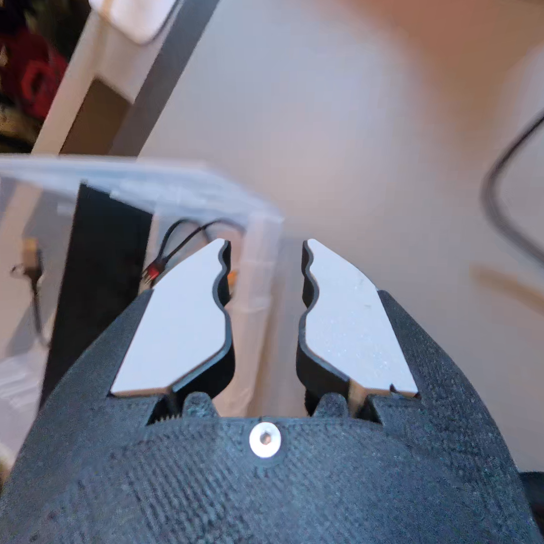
Query: Which is further off, pixel (485, 152) or pixel (317, 11)?
Result: pixel (317, 11)
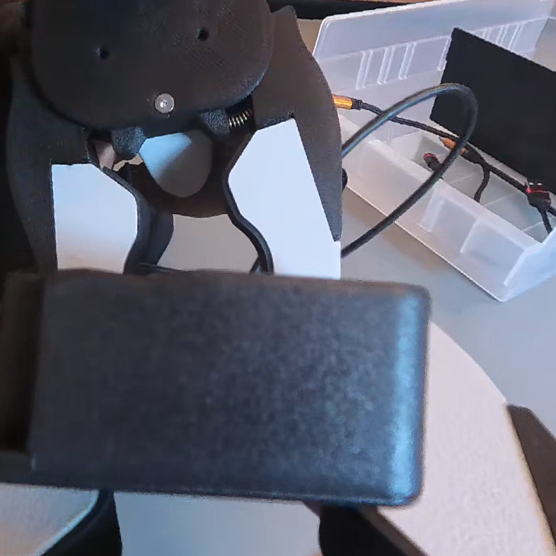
Query: Which is further off, pixel (515, 178) or pixel (390, 300)?
Result: pixel (515, 178)
